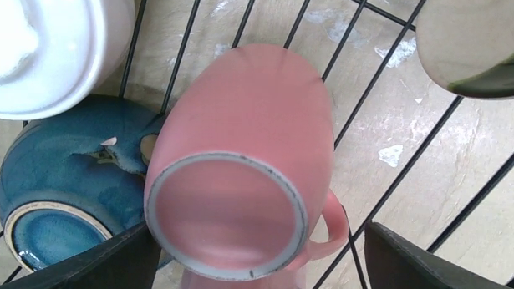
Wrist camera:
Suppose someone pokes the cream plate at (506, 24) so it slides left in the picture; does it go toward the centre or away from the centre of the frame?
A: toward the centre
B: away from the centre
A

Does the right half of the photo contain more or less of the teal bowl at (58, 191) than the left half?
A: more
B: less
B

